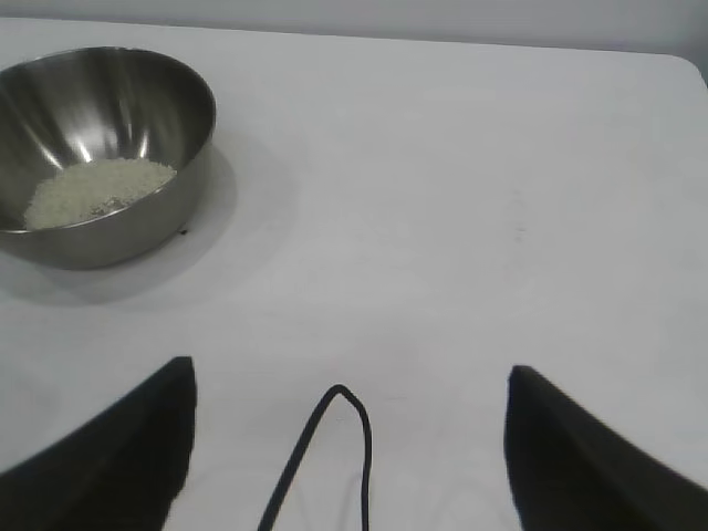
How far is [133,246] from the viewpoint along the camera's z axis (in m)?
0.416

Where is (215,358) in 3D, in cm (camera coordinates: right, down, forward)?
(-9.7, 7.2, 38.8)

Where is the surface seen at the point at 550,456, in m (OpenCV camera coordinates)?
(0.033, 0.035, 0.099)

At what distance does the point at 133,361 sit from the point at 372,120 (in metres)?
0.319

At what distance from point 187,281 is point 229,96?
24.7 centimetres

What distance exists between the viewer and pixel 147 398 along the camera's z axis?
0.100 metres

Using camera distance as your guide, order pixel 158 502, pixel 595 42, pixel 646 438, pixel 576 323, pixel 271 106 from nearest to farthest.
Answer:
pixel 158 502
pixel 646 438
pixel 576 323
pixel 271 106
pixel 595 42

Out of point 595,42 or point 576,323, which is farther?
point 595,42

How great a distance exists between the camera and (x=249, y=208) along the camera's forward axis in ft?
1.587

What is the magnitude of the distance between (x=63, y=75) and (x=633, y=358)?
0.499 meters

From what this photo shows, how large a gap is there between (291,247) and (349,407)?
0.146 m

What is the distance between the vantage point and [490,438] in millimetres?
349

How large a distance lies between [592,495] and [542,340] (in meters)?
0.325

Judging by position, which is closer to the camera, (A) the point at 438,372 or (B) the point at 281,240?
(A) the point at 438,372

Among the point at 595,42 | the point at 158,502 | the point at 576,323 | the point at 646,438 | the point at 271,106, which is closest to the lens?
the point at 158,502

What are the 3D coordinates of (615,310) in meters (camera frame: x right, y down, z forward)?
(0.185, 0.041, 0.411)

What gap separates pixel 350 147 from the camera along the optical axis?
53.7cm

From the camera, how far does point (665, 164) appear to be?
514 mm

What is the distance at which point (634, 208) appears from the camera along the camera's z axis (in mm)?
479

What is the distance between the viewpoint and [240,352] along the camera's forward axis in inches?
15.38

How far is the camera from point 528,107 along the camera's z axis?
1.886 ft

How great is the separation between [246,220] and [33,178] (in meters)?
0.181
